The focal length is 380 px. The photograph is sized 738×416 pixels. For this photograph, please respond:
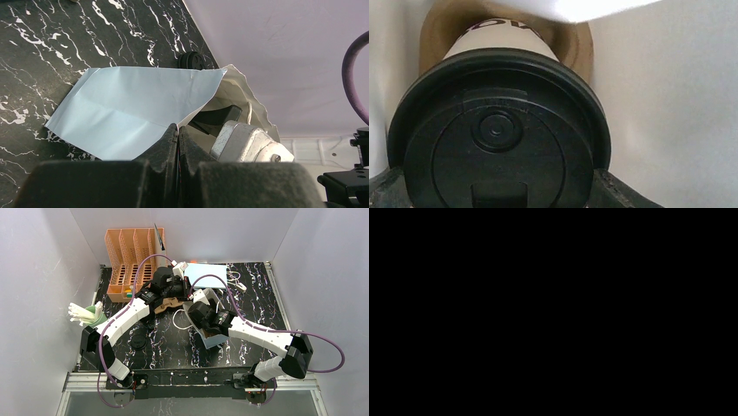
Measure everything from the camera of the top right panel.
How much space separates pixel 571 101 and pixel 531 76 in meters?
0.02

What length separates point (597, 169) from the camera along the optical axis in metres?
0.13

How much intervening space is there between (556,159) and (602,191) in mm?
21

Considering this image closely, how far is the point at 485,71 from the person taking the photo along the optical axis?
118 millimetres

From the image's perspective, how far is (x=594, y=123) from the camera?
0.13 meters

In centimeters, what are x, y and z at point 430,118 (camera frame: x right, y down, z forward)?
(-3.8, 0.4, 11.2)

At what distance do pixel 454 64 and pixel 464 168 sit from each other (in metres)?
0.04

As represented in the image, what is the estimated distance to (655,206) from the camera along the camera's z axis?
100 millimetres

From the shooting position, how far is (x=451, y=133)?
11.6cm

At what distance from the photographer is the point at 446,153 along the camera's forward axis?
0.12m

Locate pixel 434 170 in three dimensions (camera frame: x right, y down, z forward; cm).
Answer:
(-4.0, 2.2, 12.3)

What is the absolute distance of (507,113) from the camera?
115mm

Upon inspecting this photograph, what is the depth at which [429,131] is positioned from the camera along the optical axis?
0.372ft

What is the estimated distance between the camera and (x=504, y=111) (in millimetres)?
115

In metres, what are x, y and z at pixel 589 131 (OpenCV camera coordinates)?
(0.012, 0.009, 0.128)
